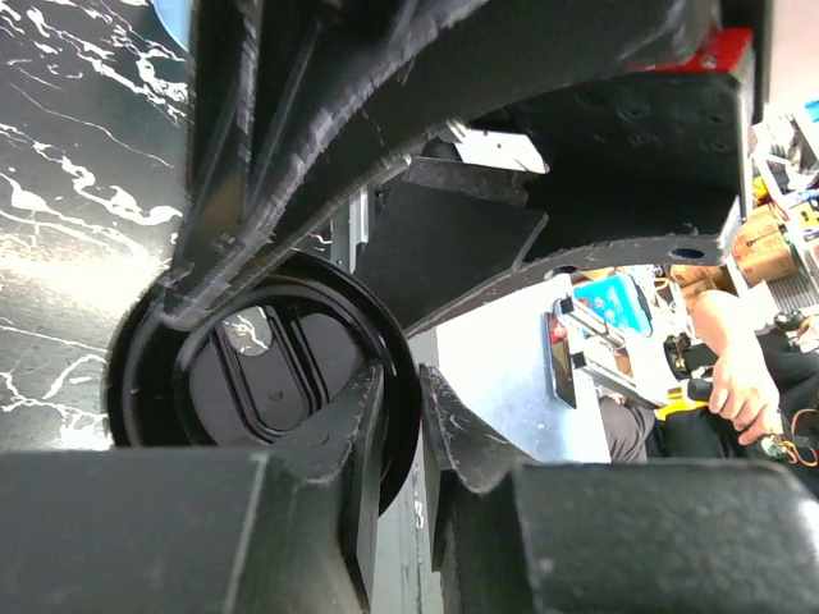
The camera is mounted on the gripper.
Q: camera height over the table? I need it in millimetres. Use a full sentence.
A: The camera is 353 mm above the table.
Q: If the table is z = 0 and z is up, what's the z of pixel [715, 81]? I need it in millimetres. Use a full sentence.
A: Relative to the table, the height of pixel [715, 81] is 353 mm.
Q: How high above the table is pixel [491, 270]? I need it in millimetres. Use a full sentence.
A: Measured up from the table, pixel [491, 270] is at 290 mm.
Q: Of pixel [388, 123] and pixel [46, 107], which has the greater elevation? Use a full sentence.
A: The one that's higher is pixel [388, 123].
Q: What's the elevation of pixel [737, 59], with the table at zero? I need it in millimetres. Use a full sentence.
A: Relative to the table, the height of pixel [737, 59] is 357 mm.
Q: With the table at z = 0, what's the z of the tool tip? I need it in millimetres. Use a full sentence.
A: To bring its tips level with the table, the hand must descend 255 mm.
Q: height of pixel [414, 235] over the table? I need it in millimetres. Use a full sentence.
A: Measured up from the table, pixel [414, 235] is at 267 mm.
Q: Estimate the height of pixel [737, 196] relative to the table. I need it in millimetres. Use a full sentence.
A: Pixel [737, 196] is 348 mm above the table.
